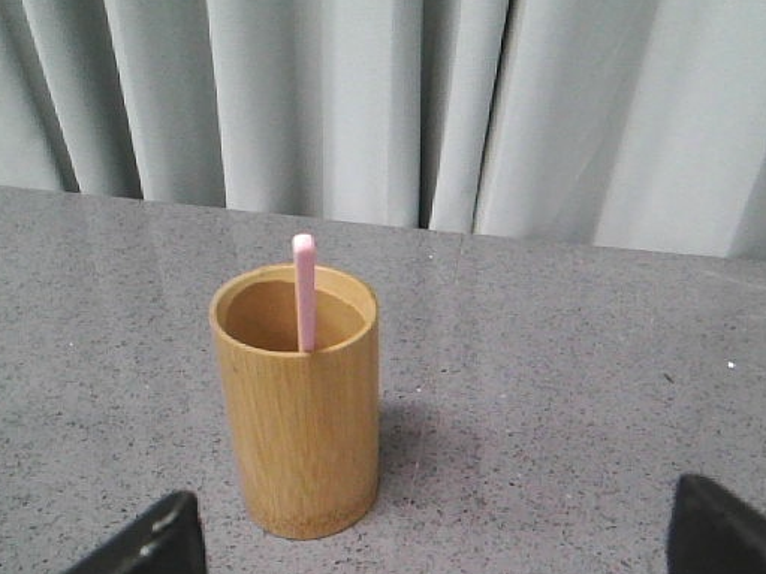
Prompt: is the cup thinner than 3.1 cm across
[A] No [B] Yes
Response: A

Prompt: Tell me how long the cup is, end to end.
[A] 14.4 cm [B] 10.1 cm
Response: A

